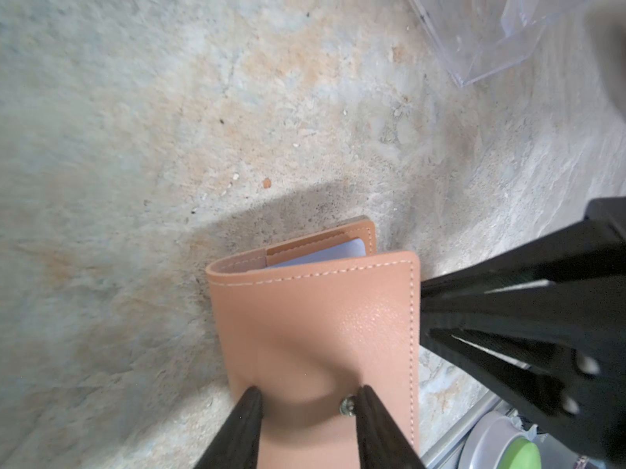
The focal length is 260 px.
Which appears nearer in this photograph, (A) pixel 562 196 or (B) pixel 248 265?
(B) pixel 248 265

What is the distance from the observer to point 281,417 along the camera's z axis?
0.087 meters

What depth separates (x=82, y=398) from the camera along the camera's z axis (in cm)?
8.1

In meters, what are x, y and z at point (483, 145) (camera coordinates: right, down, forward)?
(0.114, -0.055, 0.182)

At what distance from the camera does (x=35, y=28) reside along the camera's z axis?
0.223 feet

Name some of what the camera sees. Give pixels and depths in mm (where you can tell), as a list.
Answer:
- clear stand [485, 44]
- snap [346, 405]: 89 mm

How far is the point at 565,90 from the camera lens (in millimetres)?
235

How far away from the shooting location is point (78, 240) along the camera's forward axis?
7.6cm

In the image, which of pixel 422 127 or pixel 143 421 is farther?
pixel 422 127

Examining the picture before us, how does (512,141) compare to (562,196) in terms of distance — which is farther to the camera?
(562,196)

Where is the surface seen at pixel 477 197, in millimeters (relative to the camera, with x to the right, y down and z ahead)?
(115, -23, 187)

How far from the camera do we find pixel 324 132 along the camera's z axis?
0.115m

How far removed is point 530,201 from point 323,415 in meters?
0.250

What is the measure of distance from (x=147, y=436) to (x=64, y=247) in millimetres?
69

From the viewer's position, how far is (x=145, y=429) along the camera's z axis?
0.299 feet

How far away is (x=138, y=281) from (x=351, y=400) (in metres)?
0.082

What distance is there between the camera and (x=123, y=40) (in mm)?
77

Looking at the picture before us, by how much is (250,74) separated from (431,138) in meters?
0.106
